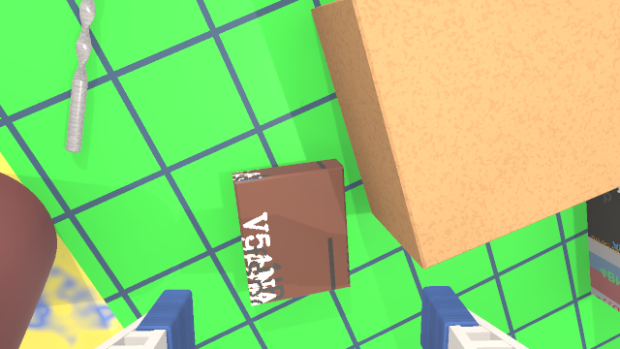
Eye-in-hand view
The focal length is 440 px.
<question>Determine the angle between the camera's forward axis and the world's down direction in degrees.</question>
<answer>21</answer>
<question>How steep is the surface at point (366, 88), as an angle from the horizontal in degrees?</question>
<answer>90</answer>
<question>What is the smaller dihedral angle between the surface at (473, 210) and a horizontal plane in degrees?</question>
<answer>0</answer>
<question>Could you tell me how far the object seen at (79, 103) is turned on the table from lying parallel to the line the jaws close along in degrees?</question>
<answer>76</answer>
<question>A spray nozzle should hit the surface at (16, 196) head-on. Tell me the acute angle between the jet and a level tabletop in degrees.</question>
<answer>7</answer>
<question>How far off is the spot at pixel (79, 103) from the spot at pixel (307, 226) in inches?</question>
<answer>3.5</answer>
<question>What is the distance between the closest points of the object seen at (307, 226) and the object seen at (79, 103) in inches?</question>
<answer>2.0</answer>
